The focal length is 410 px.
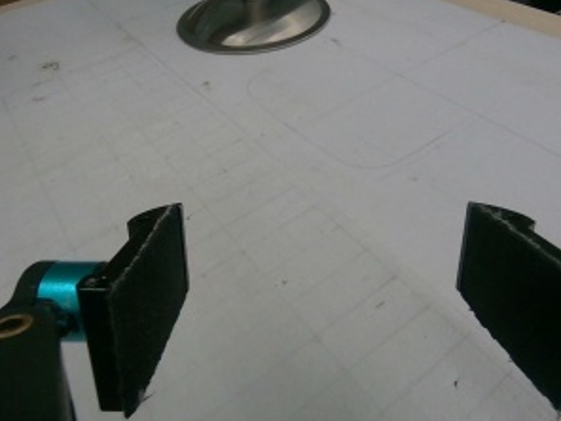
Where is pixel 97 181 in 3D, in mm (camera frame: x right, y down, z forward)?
(-113, -18, 255)

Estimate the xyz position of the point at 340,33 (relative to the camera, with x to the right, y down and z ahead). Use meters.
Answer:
(0.053, -0.156, 0.364)

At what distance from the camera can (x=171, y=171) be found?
25.6cm

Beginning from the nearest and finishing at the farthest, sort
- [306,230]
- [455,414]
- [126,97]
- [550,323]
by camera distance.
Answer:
[550,323]
[455,414]
[306,230]
[126,97]

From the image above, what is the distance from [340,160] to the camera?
0.817 feet

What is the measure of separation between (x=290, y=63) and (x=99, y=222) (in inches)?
7.77

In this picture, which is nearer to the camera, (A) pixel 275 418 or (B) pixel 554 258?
(B) pixel 554 258

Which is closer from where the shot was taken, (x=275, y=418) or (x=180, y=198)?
(x=275, y=418)

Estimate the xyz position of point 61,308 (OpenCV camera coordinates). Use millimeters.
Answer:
(-38, 17, 71)

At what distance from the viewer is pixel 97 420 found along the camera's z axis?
0.157m

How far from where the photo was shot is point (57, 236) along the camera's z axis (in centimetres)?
22.6

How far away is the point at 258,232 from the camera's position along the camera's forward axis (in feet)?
0.708

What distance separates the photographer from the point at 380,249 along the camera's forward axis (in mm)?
201

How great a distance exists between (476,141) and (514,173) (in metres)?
0.032

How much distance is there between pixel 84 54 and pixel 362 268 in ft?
1.104

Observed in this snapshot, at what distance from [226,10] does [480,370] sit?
0.375 m

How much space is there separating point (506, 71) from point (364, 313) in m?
0.230

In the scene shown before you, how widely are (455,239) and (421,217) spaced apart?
21mm

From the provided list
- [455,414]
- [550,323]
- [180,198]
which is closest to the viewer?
[550,323]

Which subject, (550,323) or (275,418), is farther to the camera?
(275,418)

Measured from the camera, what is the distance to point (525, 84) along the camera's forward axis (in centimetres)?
28.7

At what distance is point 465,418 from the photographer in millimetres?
147

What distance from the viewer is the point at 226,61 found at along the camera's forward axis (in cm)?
34.6
